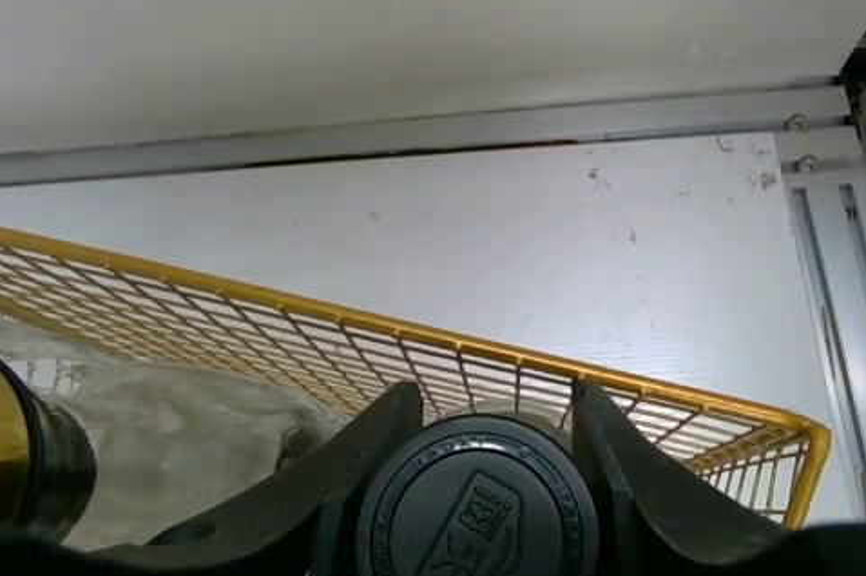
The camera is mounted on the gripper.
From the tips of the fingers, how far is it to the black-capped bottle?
6.3 cm
